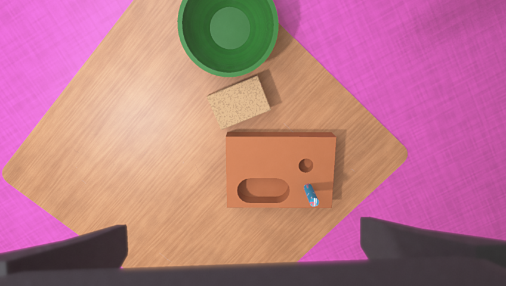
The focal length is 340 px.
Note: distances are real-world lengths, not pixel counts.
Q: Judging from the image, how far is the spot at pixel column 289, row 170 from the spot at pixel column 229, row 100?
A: 106 millimetres
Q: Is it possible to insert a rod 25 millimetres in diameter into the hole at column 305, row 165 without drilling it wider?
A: Nope
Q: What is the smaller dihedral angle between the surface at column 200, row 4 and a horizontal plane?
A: 53°
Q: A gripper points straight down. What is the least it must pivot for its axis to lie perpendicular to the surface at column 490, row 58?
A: 0°
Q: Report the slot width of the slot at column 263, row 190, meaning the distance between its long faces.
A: 31 millimetres
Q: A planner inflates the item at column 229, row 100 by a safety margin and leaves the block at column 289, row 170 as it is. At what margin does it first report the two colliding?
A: 9 millimetres
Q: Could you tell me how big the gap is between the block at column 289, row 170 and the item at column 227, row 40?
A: 69 millimetres
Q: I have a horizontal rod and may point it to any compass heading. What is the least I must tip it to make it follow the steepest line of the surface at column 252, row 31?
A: 45°
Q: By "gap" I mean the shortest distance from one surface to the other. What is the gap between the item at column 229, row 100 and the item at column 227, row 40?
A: 14 millimetres
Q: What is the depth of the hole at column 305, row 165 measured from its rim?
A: 12 millimetres
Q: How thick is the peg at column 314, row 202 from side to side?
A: 10 millimetres
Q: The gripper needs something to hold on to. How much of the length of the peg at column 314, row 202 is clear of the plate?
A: 42 millimetres
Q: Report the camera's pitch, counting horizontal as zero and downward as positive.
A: 75°
